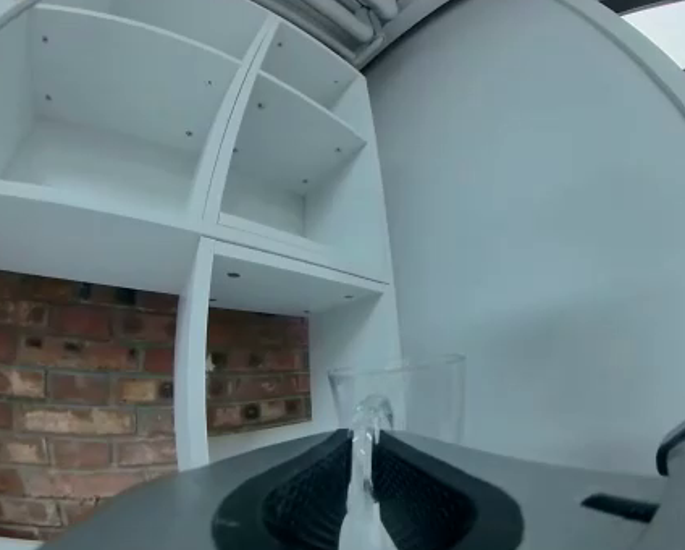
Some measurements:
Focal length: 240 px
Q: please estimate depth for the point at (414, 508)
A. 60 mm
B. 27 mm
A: A
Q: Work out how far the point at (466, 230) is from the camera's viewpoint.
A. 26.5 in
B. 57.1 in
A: A
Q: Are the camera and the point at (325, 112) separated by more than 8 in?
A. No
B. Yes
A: B
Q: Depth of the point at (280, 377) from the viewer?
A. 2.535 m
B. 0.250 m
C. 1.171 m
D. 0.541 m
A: D
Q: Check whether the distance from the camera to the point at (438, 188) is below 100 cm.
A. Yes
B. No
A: A
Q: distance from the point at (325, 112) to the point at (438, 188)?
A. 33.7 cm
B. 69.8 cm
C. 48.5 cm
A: C
